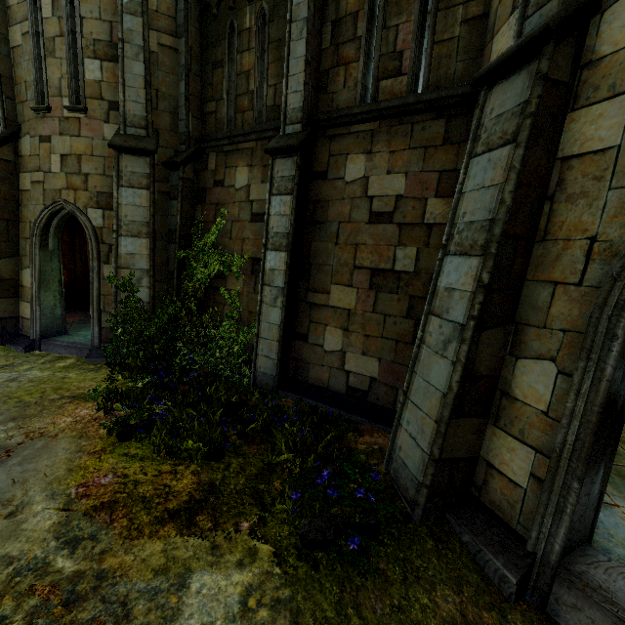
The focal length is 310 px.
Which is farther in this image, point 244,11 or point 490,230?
point 244,11

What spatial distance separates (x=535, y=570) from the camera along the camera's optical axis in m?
3.19

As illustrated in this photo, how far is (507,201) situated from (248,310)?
232 inches

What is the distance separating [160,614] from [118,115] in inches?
386

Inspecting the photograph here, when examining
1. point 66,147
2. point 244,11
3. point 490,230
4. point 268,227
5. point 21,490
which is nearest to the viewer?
point 490,230

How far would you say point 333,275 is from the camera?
6.52 metres

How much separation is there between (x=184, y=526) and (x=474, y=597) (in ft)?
10.2

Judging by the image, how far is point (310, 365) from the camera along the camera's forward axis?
271 inches

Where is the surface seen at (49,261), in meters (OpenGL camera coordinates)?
(-7.30, 1.42, -8.66)

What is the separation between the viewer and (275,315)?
671cm

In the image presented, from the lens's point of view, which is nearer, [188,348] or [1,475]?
[1,475]

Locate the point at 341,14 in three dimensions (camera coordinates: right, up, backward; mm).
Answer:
(563, 5829, -6105)

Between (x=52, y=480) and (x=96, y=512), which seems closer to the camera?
(x=96, y=512)

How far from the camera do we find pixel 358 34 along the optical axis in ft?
19.6

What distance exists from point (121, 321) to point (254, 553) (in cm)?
642

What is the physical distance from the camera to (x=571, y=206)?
10.4 feet

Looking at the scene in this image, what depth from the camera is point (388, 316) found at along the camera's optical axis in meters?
5.95

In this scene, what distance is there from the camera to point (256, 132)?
7.30m

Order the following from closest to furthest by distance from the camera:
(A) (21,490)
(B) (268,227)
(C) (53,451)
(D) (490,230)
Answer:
1. (D) (490,230)
2. (A) (21,490)
3. (C) (53,451)
4. (B) (268,227)

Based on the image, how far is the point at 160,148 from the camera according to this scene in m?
8.16

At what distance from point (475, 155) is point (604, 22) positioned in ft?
4.77

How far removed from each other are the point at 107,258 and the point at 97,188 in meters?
1.76

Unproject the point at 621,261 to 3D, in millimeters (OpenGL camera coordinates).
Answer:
(2654, 440, -2684)
